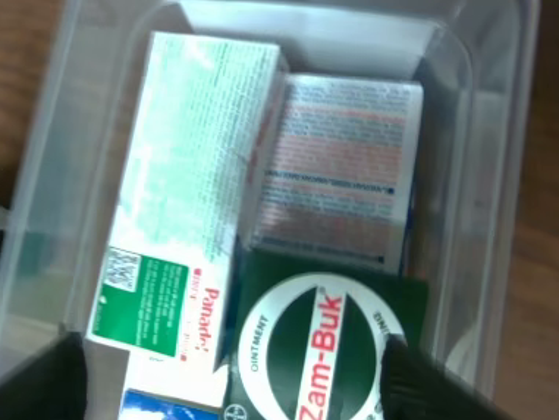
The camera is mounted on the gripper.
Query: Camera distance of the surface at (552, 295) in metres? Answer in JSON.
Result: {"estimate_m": 0.209}
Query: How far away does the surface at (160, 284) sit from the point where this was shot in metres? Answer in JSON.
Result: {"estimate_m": 0.164}
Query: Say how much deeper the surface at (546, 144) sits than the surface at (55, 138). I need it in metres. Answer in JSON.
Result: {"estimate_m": 0.078}
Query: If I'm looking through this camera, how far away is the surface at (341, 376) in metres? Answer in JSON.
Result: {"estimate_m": 0.156}
